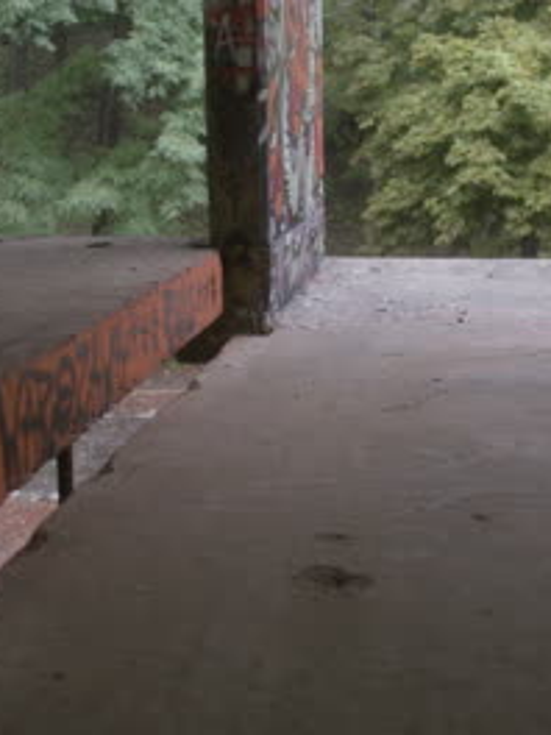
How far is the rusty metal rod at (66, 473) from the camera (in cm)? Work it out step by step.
Edge pixels: (65, 446), (66, 500)
Real size ~ 17.9 cm
Size in the image = sqrt((66 - 65)**2 + (500 - 446)**2) = 54 px
Focal length ~ 1290 px
Depth = focal length * real size / size in the image = 1290 * 17.9 / 54 = 427.6 cm
